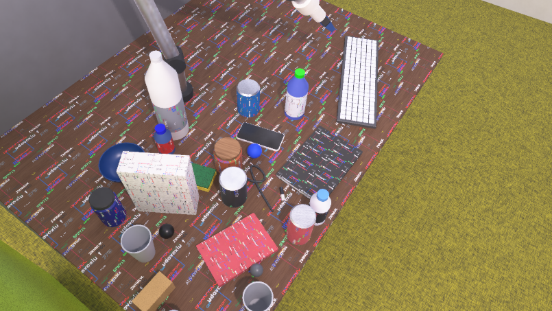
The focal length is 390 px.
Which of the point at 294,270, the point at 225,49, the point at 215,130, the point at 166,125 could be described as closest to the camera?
the point at 294,270

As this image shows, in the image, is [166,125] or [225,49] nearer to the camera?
[166,125]

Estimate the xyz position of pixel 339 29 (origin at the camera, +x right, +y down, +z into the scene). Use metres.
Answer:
(0.253, -0.503, 1.552)

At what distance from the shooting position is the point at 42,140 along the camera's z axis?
118.5cm

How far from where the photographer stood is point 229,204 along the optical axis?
3.536 ft

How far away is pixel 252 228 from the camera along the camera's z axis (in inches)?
41.13

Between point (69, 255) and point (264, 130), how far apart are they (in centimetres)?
65.2

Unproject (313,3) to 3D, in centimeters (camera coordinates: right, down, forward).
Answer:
(10.7, -42.9, 109.3)

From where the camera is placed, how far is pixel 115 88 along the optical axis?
1.319m

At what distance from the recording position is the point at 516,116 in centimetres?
250.0

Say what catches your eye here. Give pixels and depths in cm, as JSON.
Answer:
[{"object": "can", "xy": [300, 224], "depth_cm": 94.6}, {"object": "keyboard", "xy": [358, 83], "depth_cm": 137.2}, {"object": "ball", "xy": [166, 231], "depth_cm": 100.5}, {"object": "cup", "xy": [138, 242], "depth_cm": 99.6}]

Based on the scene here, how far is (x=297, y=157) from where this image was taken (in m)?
1.183

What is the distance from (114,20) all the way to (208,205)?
0.751m

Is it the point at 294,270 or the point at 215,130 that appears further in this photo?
the point at 215,130

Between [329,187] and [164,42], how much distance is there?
631 mm

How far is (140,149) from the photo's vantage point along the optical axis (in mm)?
1147

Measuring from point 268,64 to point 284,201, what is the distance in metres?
0.564

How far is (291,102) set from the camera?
1215mm
